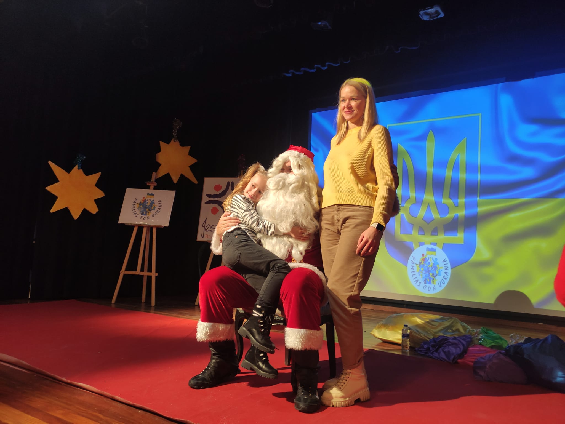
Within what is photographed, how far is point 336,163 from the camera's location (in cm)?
195

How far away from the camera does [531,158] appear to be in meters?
3.79

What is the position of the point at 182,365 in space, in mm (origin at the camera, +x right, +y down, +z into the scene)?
(-553, 844, 2285)

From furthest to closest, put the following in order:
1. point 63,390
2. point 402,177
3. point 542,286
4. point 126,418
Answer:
point 402,177
point 542,286
point 63,390
point 126,418

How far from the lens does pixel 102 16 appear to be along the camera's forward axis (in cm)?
430

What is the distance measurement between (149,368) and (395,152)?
333 cm

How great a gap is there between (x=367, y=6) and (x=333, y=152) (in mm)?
2480

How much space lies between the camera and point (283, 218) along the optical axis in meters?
2.02

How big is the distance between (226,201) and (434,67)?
3168 mm

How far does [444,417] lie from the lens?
5.33ft

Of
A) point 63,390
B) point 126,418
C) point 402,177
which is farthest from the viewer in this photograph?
point 402,177

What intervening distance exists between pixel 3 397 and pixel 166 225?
2878 millimetres

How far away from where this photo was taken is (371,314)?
4129 mm

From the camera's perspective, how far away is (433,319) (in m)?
3.16

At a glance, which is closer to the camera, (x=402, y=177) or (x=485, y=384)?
(x=485, y=384)

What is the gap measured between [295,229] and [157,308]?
2.83m

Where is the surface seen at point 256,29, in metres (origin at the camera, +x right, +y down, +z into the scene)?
(-0.27, -1.91, 4.33)

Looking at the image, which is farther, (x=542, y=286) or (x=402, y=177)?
(x=402, y=177)

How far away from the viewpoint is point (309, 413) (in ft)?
5.36

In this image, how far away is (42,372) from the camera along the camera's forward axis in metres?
2.04

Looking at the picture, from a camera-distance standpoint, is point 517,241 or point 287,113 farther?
point 287,113

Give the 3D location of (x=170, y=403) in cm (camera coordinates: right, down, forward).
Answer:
(-45, 78, 169)

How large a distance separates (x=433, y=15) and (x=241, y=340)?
3444 mm
